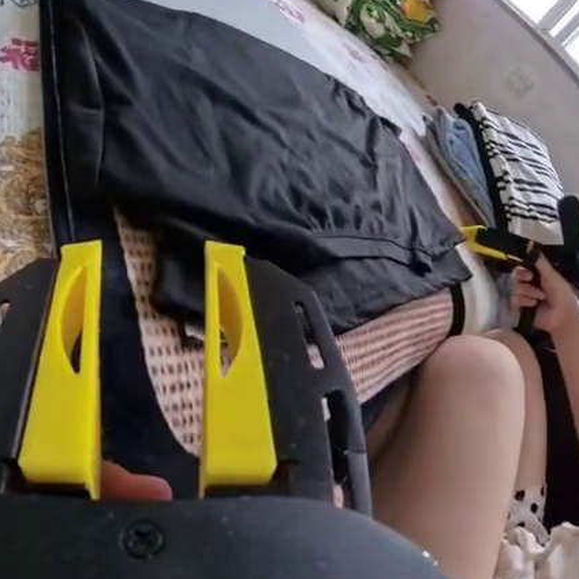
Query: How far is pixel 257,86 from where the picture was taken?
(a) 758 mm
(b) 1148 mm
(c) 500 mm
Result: c
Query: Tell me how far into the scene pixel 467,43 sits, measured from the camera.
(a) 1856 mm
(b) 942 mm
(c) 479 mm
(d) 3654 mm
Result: a
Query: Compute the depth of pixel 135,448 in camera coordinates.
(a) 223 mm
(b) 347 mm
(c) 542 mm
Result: a
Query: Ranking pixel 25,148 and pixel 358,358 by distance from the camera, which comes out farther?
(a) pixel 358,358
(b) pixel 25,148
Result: a
